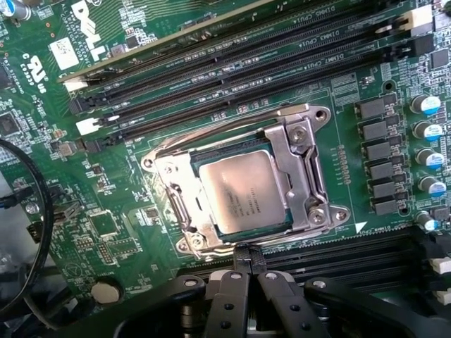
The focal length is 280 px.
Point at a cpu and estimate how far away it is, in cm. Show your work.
Pixel: (242, 194)
Endpoints: (208, 202), (280, 184)
Size in the image = sqrt((280 - 208)**2 + (202 - 184)**2) = 74 px
True size ~ 3.9 cm
Distance = focal length * true size / size in the image = 280 * 3.9 / 74 = 14.8 cm
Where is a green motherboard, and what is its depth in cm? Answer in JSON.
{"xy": [91, 204], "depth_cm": 17.1}
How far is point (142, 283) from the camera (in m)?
0.188
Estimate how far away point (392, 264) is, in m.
0.155
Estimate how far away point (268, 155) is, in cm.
13.8
